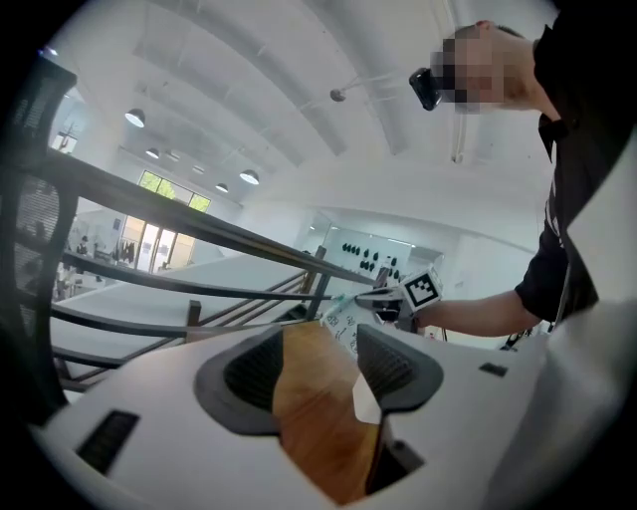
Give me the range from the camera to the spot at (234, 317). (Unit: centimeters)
197 cm
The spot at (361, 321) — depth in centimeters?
31 cm
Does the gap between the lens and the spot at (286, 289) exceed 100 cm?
yes
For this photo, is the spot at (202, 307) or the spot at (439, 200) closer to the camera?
the spot at (202, 307)
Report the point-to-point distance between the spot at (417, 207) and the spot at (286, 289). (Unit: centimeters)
273 cm
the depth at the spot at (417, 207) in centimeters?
217 cm
